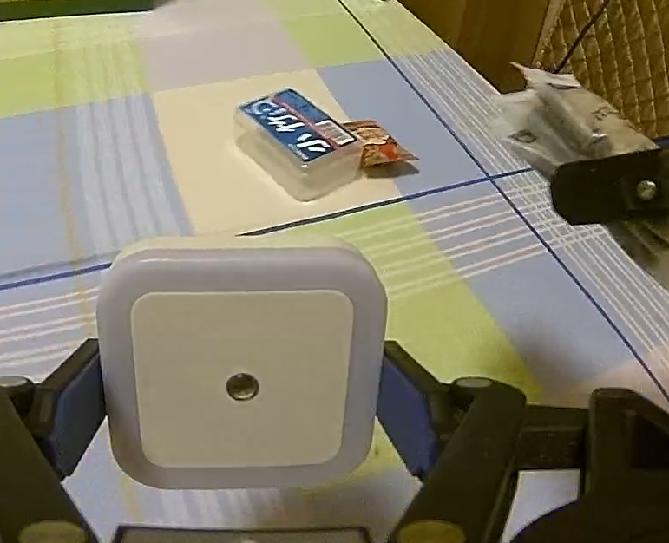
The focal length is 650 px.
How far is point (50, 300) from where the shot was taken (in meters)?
0.350

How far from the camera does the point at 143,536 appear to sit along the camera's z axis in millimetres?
63

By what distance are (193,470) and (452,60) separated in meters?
0.534

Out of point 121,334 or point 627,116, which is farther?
point 627,116

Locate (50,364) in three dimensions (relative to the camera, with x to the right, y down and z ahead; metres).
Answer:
(-0.149, 0.053, 0.321)

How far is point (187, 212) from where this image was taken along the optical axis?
0.414 meters

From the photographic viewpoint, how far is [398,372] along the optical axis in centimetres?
13.4

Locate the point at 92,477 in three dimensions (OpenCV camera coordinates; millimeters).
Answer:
(-112, 101, 284)

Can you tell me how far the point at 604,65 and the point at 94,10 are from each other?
0.723 metres

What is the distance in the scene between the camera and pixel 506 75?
110.7 cm

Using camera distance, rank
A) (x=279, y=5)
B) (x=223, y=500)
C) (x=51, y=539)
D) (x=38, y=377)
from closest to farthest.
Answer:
1. (x=51, y=539)
2. (x=223, y=500)
3. (x=38, y=377)
4. (x=279, y=5)

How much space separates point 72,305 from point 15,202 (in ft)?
0.333

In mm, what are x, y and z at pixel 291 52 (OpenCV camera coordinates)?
(-36, -199, 567)

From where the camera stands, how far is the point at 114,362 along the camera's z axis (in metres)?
0.132

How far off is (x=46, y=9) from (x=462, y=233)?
0.452 m

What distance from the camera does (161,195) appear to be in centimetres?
42.1

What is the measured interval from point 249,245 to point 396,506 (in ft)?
0.683

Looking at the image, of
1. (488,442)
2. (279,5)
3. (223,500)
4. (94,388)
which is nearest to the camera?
(488,442)

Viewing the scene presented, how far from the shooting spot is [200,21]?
59.0 centimetres

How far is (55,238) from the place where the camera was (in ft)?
1.250

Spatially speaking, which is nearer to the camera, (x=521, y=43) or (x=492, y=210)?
(x=492, y=210)

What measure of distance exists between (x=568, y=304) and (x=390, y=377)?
0.977 ft
